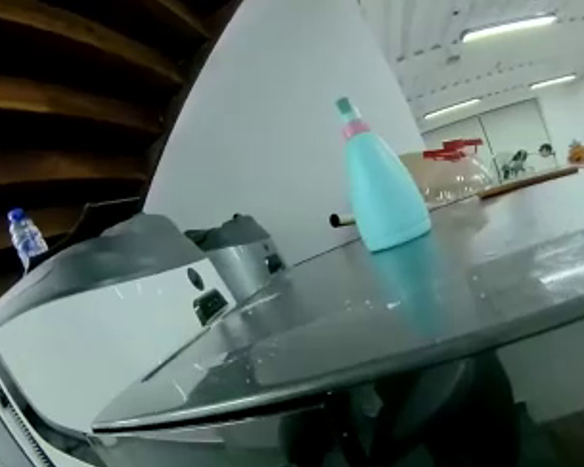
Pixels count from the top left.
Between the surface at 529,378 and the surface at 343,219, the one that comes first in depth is the surface at 529,378.
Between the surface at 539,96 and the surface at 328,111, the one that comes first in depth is the surface at 328,111.
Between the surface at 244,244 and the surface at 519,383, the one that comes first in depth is the surface at 519,383.
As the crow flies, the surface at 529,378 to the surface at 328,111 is 64.5 inches.
